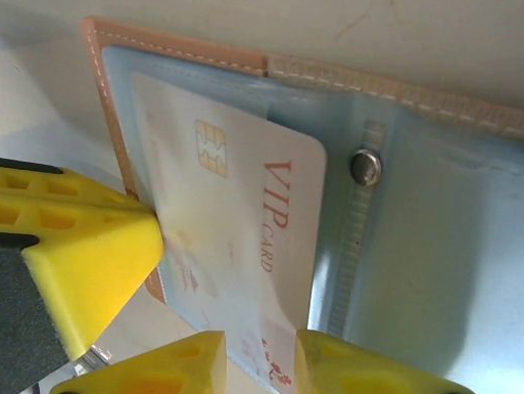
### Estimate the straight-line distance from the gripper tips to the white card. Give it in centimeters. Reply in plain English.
From the end effector fingertips to the white card it is 3.2 centimeters.

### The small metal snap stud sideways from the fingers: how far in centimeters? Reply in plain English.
The horizontal offset in the image from the tool tip to the small metal snap stud is 1.9 centimeters to the right.

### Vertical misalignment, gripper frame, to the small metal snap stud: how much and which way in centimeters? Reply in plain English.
In the eye-in-hand camera, the up/down gap between the gripper's aim and the small metal snap stud is 4.6 centimeters up.

